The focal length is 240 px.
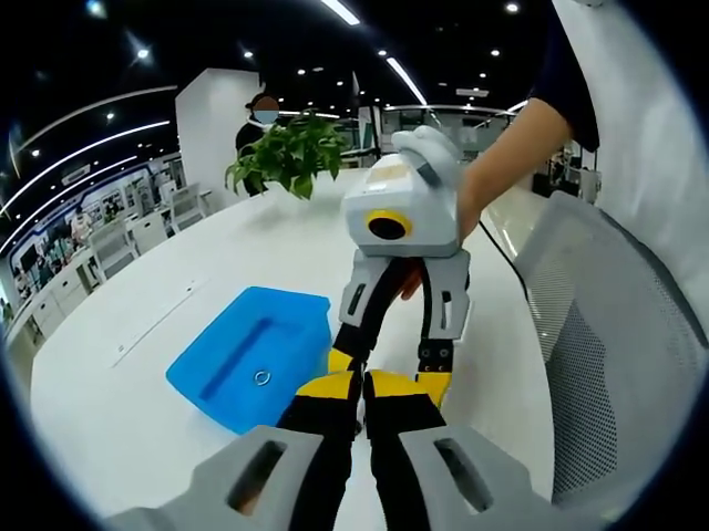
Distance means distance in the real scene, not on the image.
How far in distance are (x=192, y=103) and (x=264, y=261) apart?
363.8 cm

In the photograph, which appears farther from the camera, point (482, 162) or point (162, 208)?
point (162, 208)

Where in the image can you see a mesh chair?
[620, 365]

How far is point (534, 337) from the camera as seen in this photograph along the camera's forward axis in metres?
0.22

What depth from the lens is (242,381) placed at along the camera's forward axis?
21.0 cm

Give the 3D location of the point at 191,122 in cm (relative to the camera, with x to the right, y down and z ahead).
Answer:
(-245.6, -210.8, 225.4)

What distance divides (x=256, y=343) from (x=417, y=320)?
0.20m

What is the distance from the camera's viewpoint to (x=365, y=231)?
0.490ft

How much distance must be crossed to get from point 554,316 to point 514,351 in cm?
11.8

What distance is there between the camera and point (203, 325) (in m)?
0.29

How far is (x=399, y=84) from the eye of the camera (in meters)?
3.88

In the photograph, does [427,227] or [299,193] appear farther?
[299,193]

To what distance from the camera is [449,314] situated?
0.14 meters

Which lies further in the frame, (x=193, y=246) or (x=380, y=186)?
(x=193, y=246)

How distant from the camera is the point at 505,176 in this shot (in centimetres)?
18.3

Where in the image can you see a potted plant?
[288, 156]

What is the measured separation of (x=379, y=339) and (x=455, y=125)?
6095 mm

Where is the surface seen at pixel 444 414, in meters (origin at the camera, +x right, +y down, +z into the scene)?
(0.076, 0.131, 0.167)

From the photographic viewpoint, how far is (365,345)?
0.541ft
